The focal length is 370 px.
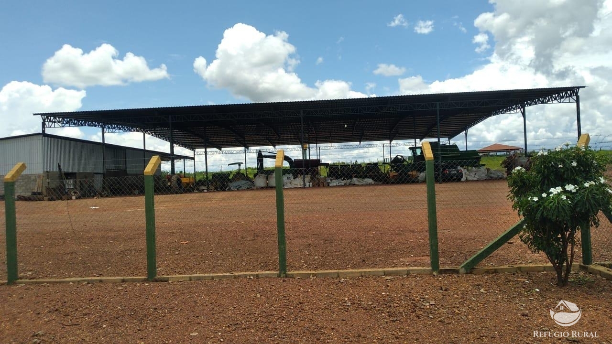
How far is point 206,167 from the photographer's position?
2533 cm

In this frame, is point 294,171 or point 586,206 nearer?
point 586,206

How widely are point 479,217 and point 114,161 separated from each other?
1234 inches

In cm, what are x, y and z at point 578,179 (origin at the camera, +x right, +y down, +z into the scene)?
(275, 7, 371)

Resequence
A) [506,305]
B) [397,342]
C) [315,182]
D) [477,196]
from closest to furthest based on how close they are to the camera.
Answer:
[397,342] < [506,305] < [477,196] < [315,182]

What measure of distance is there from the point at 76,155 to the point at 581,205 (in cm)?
3077

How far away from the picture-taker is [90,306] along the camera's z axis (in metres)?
3.78

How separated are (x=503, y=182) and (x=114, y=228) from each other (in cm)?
1973

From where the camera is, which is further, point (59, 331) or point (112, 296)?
point (112, 296)

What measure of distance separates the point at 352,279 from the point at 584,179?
263 centimetres

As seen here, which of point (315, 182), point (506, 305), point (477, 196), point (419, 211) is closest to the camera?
point (506, 305)

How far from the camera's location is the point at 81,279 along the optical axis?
14.8 ft

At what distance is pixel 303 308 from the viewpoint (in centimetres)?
353

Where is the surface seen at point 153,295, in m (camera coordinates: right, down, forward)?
(-1.67, 1.35, 4.02)

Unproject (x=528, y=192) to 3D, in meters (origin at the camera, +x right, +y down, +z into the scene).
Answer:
(2.42, 0.22, 4.01)

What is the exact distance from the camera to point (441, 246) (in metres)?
5.90

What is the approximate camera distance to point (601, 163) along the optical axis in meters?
3.81

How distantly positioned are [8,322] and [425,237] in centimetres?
595

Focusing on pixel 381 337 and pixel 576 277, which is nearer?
pixel 381 337

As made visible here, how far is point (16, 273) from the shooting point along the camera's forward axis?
466 centimetres

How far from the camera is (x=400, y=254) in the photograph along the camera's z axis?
5.52 metres

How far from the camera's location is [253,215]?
35.4 feet

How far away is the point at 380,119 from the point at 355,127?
3.58 m
